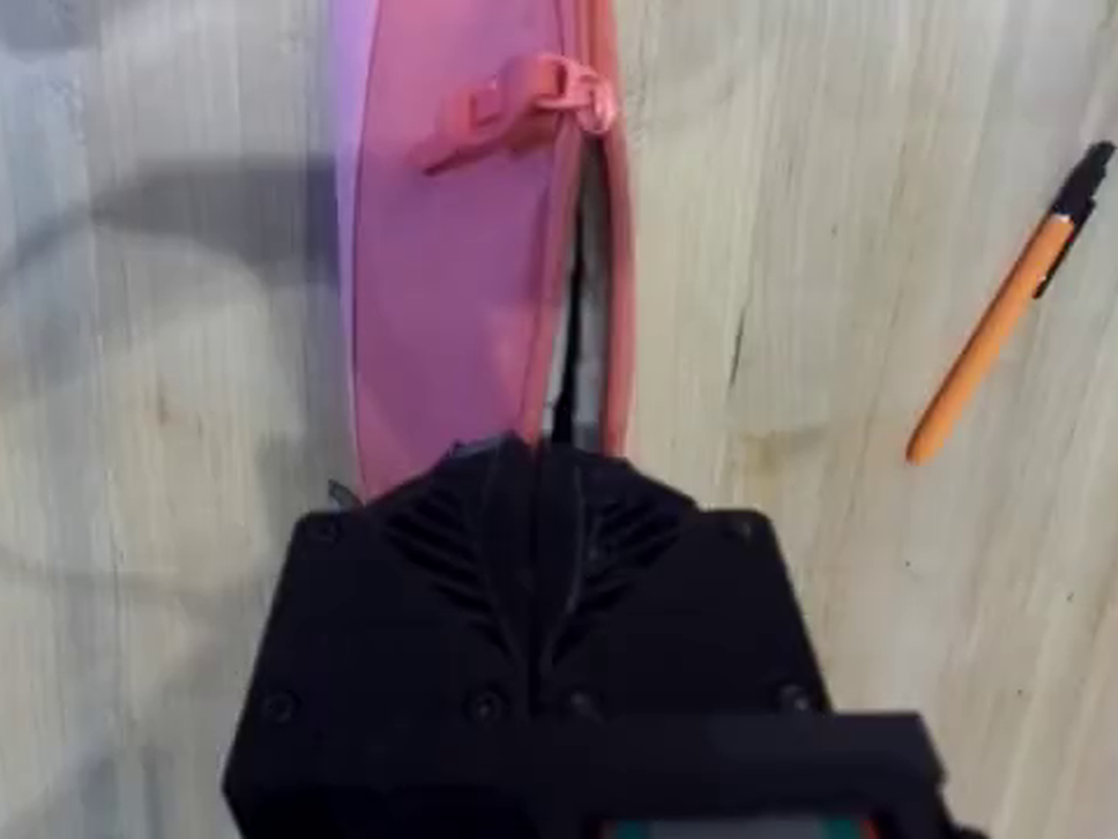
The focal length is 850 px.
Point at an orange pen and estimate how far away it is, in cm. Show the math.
Position in the image: (1002, 304)
Edges: (916, 463), (1111, 142)
Apparent size = sqrt((1111 - 916)^2 + (463 - 142)^2) = 376 px
Physical size ≈ 14.7 cm
Depth = focal length * physical size / apparent size = 850 * 14.7 / 376 = 33.2 cm
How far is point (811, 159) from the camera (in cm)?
31.7
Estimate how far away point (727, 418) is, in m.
0.340
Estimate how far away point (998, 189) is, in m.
0.339
